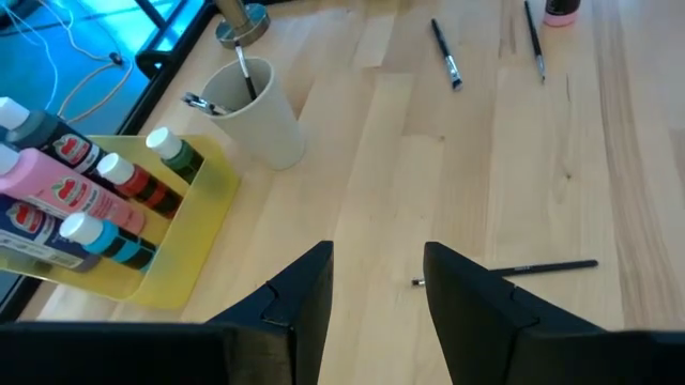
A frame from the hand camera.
[request] which way to nudge the arm for the pale cup, left or right
A. right
B. left
[reply] B. left
[request] how far left-right is the yellow tray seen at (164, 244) relative to the hand
A. left by 18 centimeters
B. right by 18 centimeters
[reply] A. left by 18 centimeters
[request] The yellow tray: how far in front of the fingers, along the direction the hand points?
A. 31 centimeters
B. 84 centimeters
C. 19 centimeters
D. 51 centimeters
[reply] C. 19 centimeters
[request] What forward distance along the approach axis separates the fingertips from the pale cup?
A. 23 centimeters
B. 43 centimeters
[reply] A. 23 centimeters
